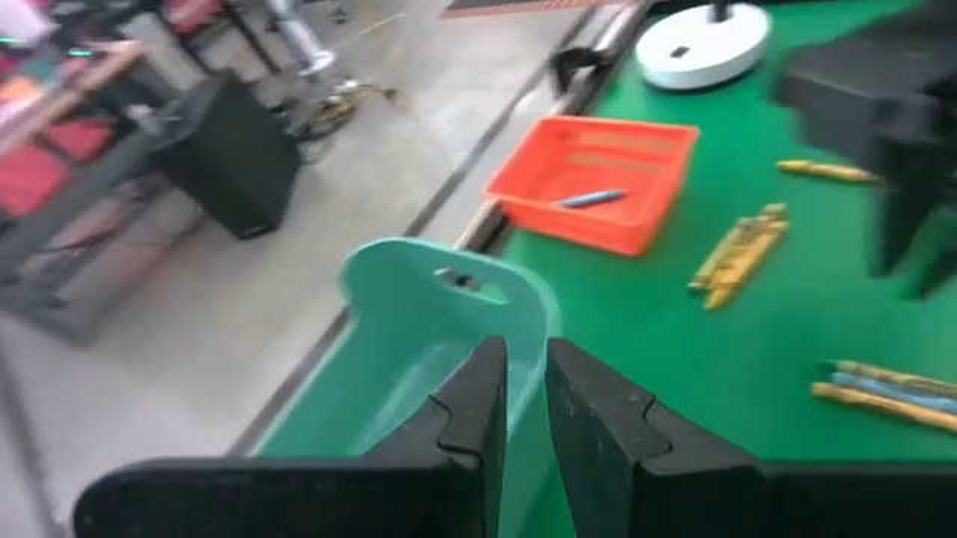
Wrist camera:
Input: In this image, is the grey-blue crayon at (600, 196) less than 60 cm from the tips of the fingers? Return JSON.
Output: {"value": true}
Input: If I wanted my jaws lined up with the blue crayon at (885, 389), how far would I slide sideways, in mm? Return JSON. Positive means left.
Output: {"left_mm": -222}
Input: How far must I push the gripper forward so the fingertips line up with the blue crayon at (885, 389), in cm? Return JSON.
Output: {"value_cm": 14.2}
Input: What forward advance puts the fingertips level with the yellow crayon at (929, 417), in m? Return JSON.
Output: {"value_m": 0.124}
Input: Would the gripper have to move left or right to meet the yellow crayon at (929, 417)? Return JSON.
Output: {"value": "right"}
